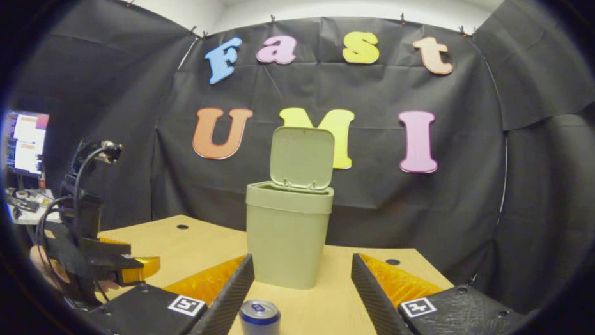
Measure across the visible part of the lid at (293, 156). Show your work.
True size ~ 18.9 cm
Edges: (271, 155), (332, 160)
Size in pixels = sqrt((332 - 271)**2 + (160 - 155)**2) = 61 px
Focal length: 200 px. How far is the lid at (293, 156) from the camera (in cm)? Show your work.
Distance = focal length * true size / size in pixels = 200 * 18.9 / 61 = 62.0 cm
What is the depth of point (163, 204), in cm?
93.6
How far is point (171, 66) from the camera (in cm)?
91.0
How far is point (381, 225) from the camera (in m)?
0.804
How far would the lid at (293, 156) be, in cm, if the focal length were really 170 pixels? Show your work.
Distance = focal length * true size / size in pixels = 170 * 18.9 / 61 = 52.7 cm
